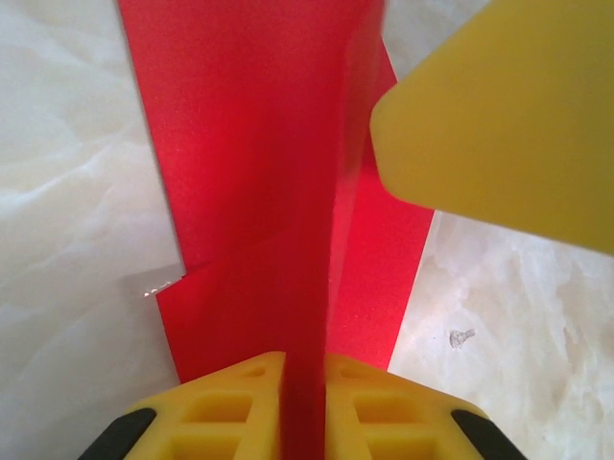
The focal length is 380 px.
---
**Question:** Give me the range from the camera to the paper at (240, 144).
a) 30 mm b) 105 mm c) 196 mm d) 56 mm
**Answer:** b

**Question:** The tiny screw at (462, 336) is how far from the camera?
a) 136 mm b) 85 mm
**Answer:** a

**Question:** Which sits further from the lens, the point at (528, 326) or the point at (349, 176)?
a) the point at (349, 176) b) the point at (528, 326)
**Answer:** b

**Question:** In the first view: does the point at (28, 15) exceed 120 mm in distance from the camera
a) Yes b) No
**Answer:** b

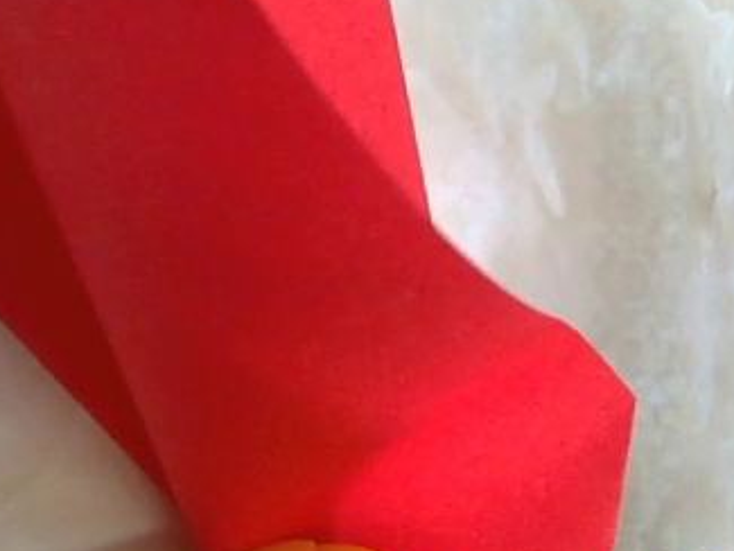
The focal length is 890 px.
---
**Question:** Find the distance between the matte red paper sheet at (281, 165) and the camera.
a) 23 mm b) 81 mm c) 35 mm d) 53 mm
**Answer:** b

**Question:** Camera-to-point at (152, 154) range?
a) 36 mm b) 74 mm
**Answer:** b

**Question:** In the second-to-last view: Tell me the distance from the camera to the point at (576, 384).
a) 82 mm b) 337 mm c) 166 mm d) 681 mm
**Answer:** c

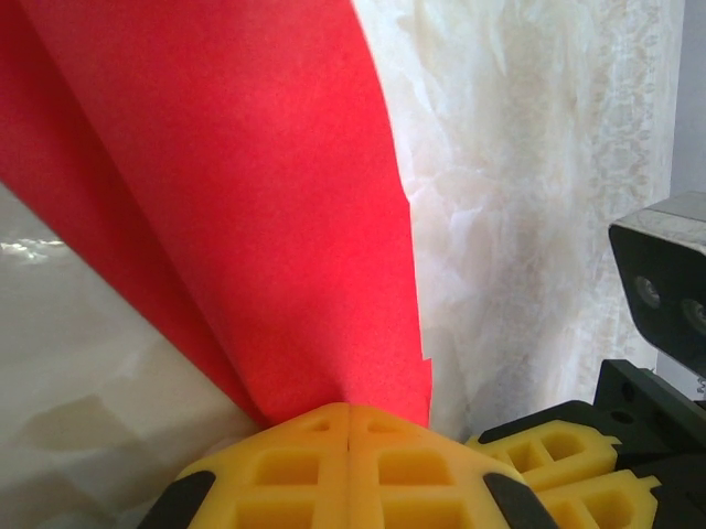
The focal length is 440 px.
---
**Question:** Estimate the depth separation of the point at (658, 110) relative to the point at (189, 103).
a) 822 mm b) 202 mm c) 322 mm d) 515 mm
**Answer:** c

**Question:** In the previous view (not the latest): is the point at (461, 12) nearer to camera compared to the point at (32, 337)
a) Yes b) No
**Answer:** b

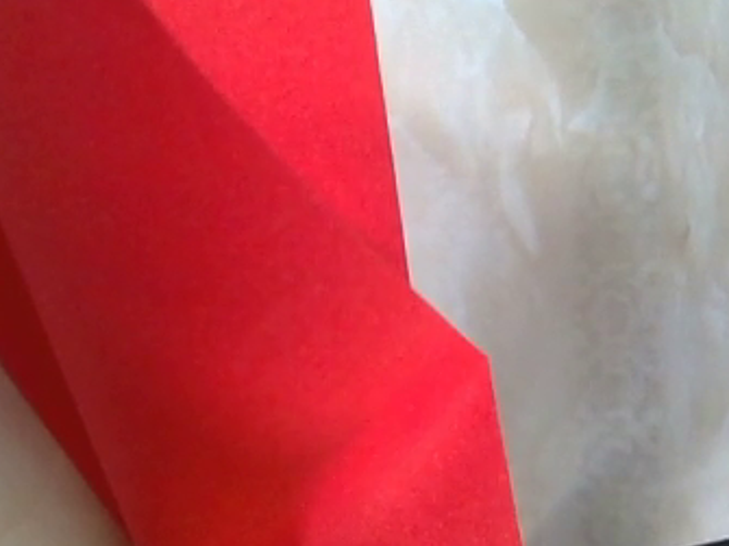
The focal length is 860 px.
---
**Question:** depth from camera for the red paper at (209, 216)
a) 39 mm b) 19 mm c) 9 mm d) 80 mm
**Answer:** d

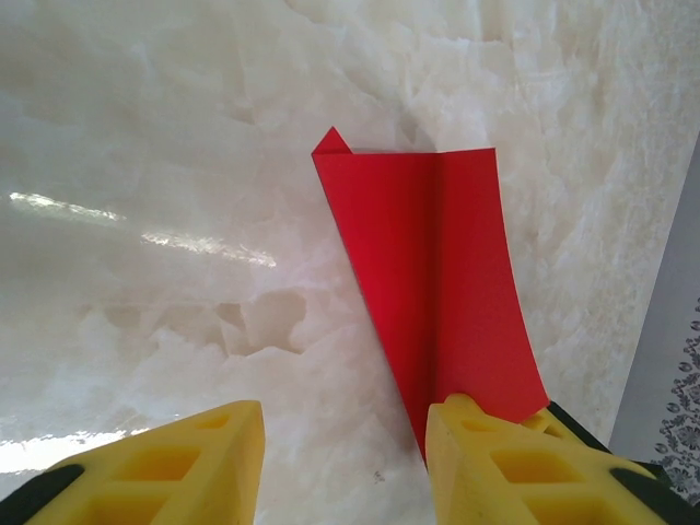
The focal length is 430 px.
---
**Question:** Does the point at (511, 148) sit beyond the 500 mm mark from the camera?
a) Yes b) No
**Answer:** b

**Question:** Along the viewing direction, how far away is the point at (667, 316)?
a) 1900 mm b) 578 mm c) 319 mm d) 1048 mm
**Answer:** b

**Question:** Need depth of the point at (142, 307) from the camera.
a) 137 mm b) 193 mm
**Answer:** a

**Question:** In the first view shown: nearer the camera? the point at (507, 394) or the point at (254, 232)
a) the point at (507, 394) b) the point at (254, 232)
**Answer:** b

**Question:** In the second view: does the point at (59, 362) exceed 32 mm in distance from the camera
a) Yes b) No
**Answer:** a

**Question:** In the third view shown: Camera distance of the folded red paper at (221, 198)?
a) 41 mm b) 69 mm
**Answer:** b

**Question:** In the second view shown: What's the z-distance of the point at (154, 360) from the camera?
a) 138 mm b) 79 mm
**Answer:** b

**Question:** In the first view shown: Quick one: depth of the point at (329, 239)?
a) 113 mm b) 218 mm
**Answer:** a

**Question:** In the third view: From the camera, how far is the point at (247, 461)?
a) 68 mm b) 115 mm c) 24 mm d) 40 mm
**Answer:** a

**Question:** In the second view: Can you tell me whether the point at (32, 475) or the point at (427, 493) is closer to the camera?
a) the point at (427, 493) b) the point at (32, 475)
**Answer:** b

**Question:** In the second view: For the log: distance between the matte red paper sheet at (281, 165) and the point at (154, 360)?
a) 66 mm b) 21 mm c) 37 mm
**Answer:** b

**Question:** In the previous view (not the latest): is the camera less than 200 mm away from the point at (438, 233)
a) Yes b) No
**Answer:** a

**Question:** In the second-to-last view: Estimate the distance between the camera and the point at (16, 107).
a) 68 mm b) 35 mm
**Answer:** a

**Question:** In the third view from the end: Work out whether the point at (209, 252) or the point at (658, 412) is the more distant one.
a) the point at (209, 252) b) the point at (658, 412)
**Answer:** b

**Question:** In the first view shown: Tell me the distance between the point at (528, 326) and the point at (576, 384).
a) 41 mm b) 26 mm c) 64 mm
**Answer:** a

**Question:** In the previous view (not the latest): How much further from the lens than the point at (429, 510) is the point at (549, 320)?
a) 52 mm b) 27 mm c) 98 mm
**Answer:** a

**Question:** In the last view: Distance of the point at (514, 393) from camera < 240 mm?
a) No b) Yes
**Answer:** b

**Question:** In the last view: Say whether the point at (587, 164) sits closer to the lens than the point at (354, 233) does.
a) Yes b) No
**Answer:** b

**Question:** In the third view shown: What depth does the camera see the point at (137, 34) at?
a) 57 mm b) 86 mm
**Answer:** a

